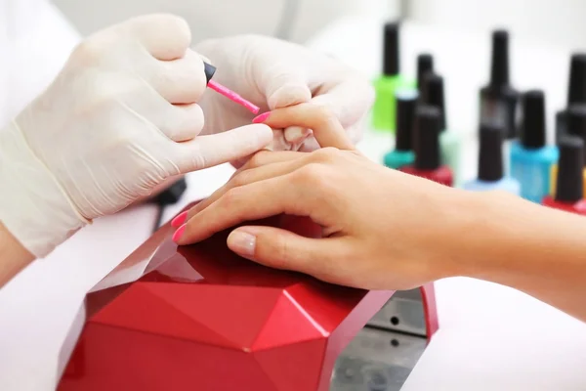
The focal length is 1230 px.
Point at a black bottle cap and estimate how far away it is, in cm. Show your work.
Location: (570, 170)
Endpoints: (568, 201), (572, 136)
Apparent size = √((572 - 568)² + (201 - 136)²) = 65 px
Actual size ≈ 4.3 cm
Distance = focal length · actual size / apparent size = 1230 · 4.3 / 65 = 81.4 cm
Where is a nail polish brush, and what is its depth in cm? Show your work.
Location: (227, 91)
Endpoints: (203, 65), (257, 112)
Apparent size = √((257 - 203)² + (112 - 65)²) = 72 px
Actual size ≈ 4.0 cm
Distance = focal length · actual size / apparent size = 1230 · 4.0 / 72 = 68.3 cm
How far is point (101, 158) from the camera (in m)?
0.616
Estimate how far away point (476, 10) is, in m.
1.191
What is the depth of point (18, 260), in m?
0.642
